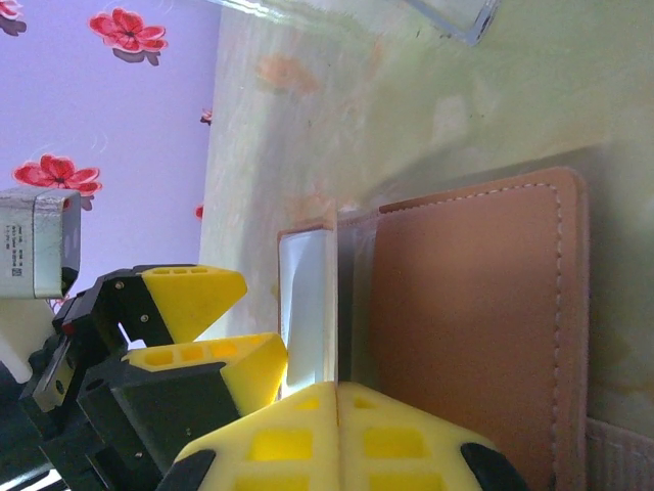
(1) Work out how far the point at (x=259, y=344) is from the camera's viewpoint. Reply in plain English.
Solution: Close to 15.7 centimeters.
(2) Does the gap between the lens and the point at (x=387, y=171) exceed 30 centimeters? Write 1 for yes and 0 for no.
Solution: 0
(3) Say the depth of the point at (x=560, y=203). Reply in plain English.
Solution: 6.8 centimeters, roughly.
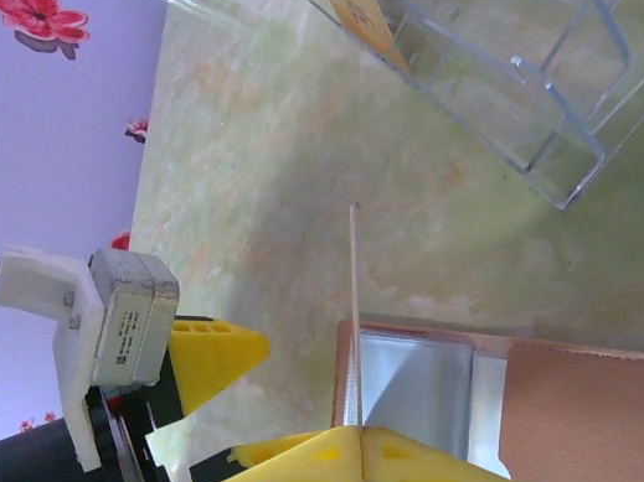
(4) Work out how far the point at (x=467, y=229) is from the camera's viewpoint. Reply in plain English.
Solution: Close to 20.0 centimeters.
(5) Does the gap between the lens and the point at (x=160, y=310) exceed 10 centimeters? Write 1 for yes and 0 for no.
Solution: 1
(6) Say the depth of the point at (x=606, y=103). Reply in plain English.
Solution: 16.0 centimeters, roughly.
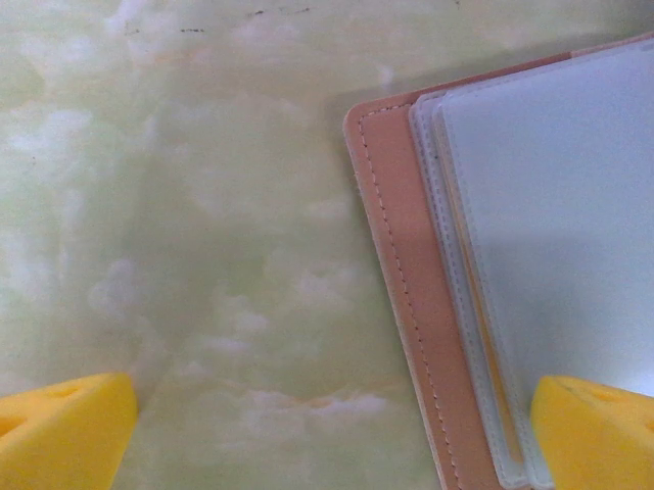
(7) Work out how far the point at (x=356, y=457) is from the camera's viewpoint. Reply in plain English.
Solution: Close to 9.8 centimeters.
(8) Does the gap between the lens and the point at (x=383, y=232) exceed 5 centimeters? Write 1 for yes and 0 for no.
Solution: 1
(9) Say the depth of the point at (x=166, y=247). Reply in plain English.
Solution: 9.7 centimeters, roughly.
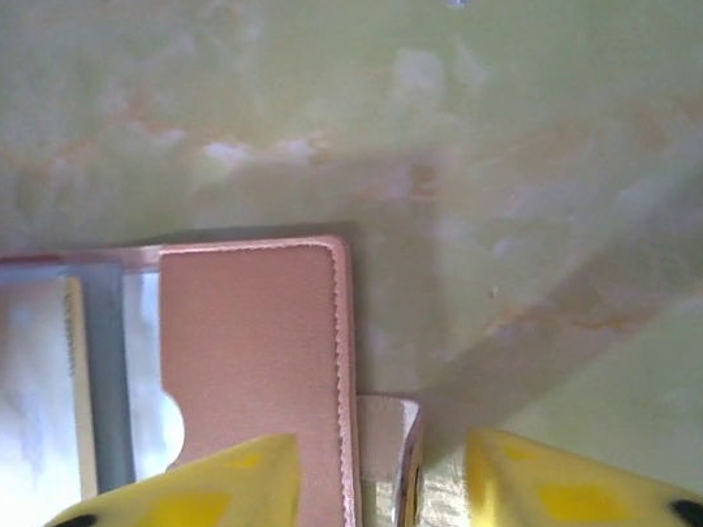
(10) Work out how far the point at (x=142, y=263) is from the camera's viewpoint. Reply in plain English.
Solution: Close to 15.6 centimeters.
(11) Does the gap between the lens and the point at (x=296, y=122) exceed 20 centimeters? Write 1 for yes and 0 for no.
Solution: 0
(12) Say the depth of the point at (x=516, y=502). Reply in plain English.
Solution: 6.4 centimeters, roughly.
